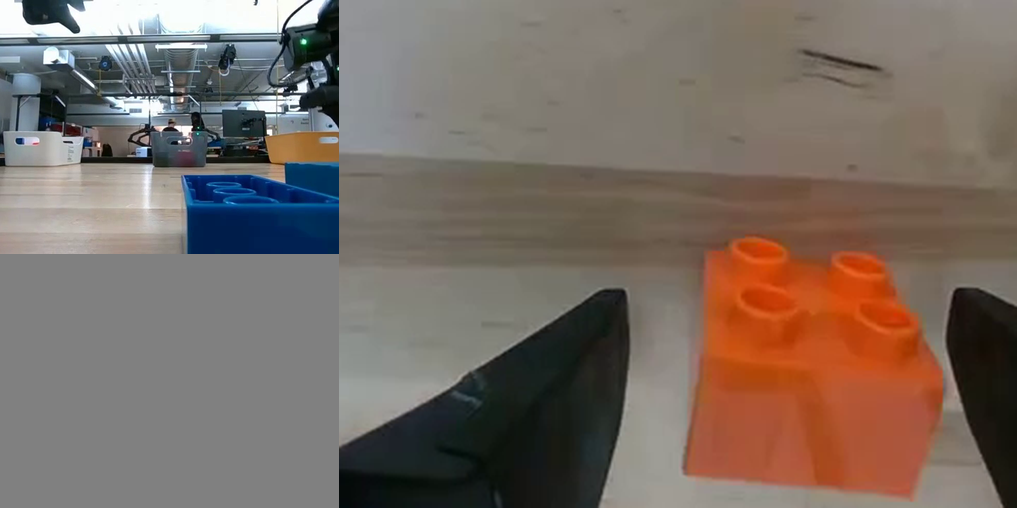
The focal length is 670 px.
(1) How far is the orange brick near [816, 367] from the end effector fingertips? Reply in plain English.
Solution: Looks like 2.7 cm.
